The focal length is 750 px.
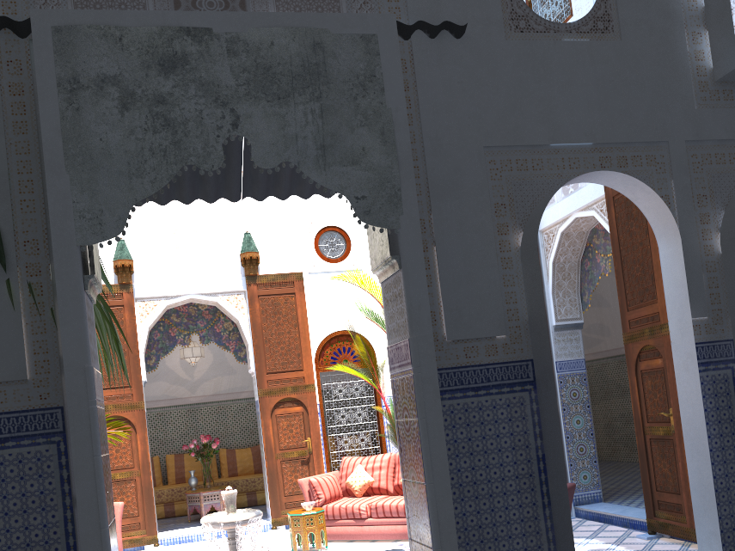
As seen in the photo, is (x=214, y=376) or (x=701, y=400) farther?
(x=214, y=376)

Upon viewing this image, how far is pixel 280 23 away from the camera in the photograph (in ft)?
9.12

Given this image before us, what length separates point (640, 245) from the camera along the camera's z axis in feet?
16.3

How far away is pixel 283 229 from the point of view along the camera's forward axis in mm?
7736

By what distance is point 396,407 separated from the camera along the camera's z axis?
2.86m

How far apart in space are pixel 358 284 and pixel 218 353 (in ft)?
10.2

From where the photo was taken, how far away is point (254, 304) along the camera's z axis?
7431mm

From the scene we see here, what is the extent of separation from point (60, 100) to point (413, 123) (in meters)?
1.34

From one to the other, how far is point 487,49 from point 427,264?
0.95 m

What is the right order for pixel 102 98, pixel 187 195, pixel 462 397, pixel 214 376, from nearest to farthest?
1. pixel 102 98
2. pixel 462 397
3. pixel 187 195
4. pixel 214 376

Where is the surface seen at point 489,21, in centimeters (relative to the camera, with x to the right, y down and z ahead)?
(50, -104, 333)

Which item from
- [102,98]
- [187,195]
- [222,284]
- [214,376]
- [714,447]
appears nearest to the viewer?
[102,98]

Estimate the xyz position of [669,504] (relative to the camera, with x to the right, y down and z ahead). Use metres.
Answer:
(1.94, 1.47, 4.75)

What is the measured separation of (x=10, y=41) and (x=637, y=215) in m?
3.76

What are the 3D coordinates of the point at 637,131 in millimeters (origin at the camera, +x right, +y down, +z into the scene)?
(1162, -607, 3406)

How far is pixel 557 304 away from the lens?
6315mm

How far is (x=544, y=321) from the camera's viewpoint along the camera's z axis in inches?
117

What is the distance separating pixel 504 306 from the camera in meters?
3.09

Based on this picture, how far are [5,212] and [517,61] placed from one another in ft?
6.93

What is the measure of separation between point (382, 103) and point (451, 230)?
0.59m

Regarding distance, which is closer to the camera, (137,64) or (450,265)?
(137,64)

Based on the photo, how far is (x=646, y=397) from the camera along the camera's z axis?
16.3ft

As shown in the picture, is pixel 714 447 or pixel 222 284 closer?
pixel 714 447
